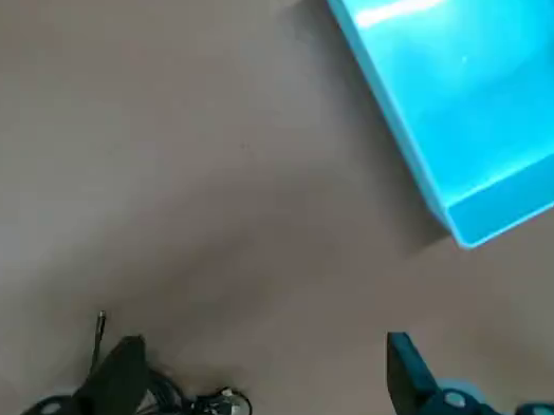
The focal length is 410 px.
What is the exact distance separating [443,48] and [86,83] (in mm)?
413

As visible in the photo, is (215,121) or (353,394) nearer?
(215,121)

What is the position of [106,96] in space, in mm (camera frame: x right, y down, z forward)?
(-198, -129, 476)

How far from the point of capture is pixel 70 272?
0.526 meters

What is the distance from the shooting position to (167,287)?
528 millimetres

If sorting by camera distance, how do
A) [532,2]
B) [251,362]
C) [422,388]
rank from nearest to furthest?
[422,388] < [532,2] < [251,362]

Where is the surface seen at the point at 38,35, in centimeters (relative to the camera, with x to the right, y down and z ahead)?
(-26.9, -19.5, 46.2)

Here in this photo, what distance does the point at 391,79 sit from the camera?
0.464m

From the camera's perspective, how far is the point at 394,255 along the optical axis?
51.3 cm

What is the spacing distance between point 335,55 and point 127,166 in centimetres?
27.8

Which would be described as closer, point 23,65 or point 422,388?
point 422,388

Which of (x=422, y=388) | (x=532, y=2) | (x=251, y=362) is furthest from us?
(x=251, y=362)

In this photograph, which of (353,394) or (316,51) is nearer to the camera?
(316,51)

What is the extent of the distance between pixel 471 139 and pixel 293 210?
0.753 ft

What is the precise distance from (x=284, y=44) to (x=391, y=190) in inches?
8.39

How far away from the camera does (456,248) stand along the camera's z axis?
1.671 ft

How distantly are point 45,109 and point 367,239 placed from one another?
41.3 cm

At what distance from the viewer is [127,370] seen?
0.416ft

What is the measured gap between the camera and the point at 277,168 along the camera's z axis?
491 millimetres

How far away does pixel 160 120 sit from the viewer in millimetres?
481

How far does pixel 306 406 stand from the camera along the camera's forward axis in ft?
1.848

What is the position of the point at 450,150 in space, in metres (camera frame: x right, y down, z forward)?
(0.209, -0.069, 0.481)

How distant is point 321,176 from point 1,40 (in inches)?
15.61
